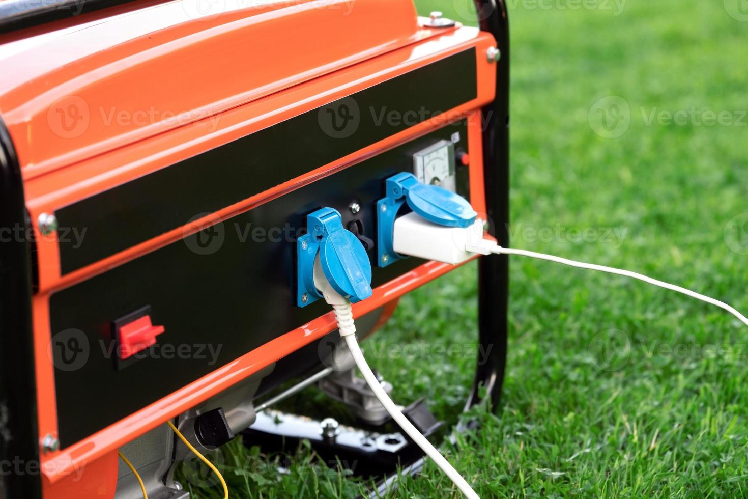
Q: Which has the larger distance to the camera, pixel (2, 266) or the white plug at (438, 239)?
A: The white plug at (438, 239).
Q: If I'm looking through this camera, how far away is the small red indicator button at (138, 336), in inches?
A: 28 in.
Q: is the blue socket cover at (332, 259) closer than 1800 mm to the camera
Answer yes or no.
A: Yes.
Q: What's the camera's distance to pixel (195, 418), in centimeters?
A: 85 cm.
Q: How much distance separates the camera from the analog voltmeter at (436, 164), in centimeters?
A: 87 cm.
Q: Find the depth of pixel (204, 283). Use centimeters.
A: 74 cm.
